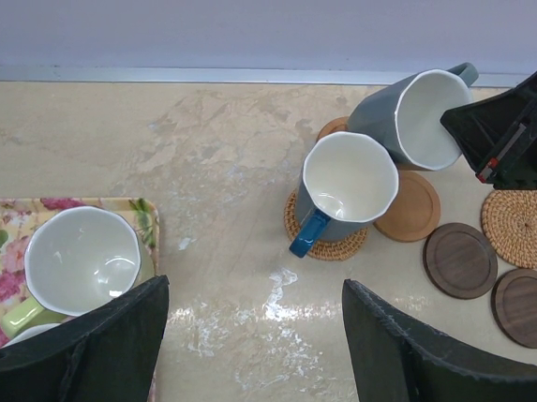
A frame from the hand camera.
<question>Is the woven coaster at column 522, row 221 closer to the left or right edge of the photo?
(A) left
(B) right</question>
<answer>B</answer>
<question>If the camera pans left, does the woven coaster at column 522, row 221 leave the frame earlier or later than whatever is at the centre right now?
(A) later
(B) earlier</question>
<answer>B</answer>
